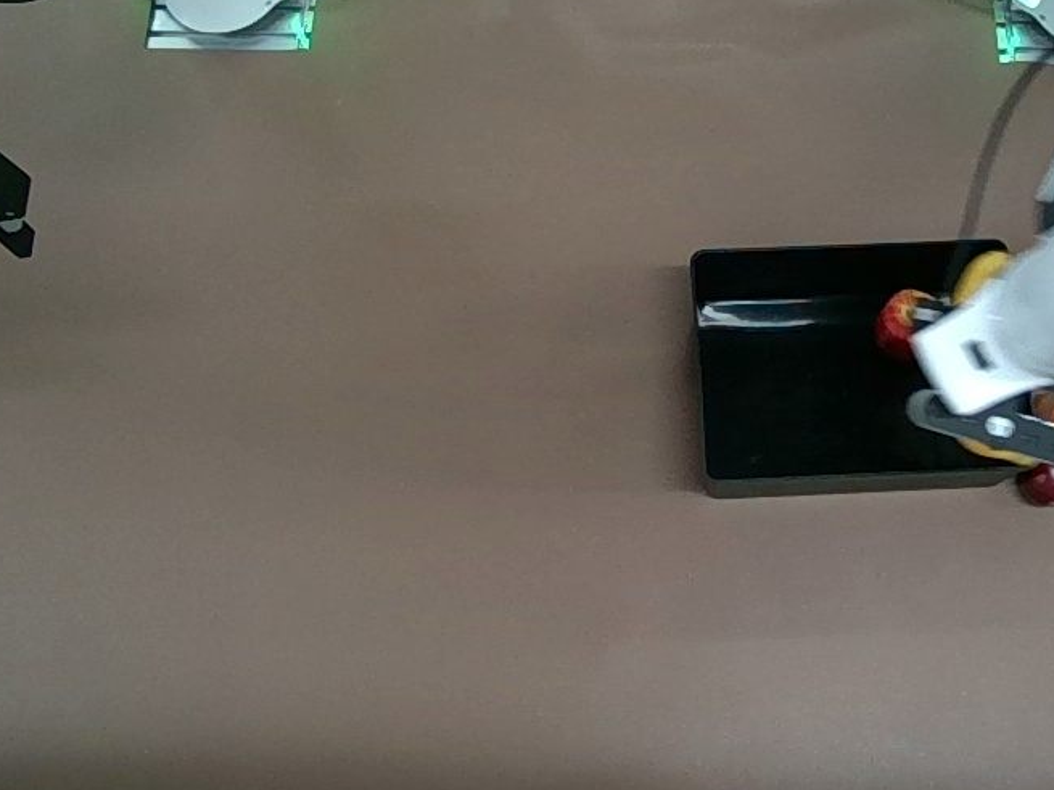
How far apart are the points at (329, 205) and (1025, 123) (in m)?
0.808
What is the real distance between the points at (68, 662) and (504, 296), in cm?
56.7
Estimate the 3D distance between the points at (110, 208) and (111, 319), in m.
0.139
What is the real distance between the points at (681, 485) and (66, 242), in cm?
73.9
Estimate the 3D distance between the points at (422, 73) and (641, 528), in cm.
61.1
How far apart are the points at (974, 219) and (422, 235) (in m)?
0.624
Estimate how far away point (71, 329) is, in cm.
114.3
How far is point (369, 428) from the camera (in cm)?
110.6
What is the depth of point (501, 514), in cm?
107.7
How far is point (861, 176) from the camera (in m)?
1.203
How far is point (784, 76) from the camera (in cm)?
124.3
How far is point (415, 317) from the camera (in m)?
1.147
